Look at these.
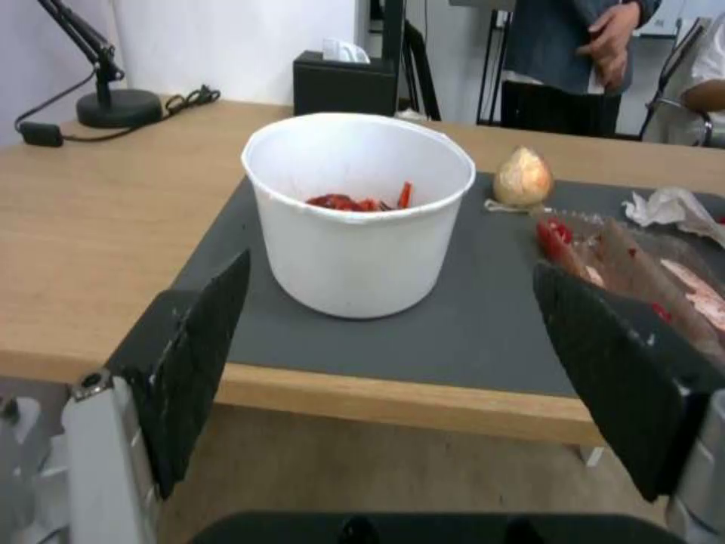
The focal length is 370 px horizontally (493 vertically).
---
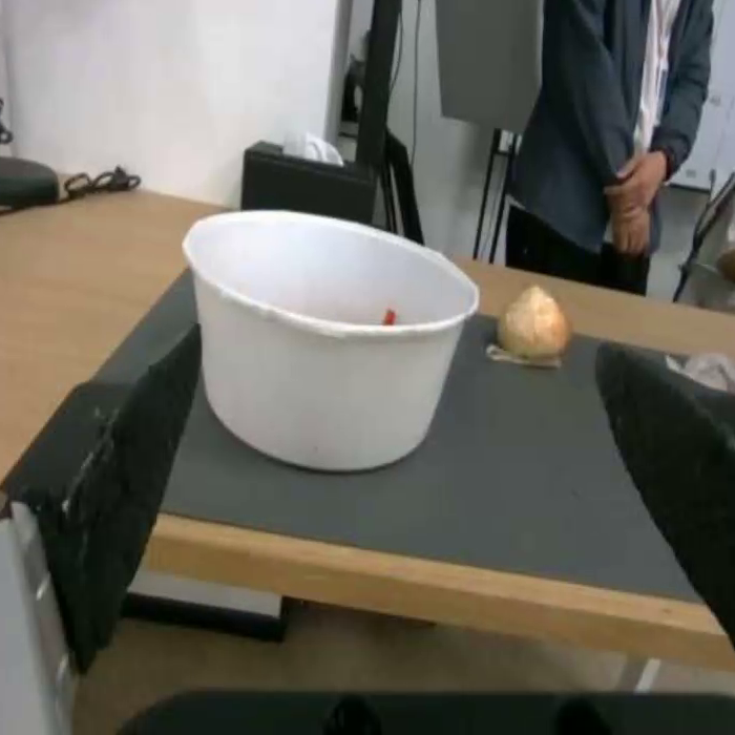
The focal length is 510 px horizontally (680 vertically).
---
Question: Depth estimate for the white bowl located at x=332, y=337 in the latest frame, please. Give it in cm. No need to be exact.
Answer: 30 cm

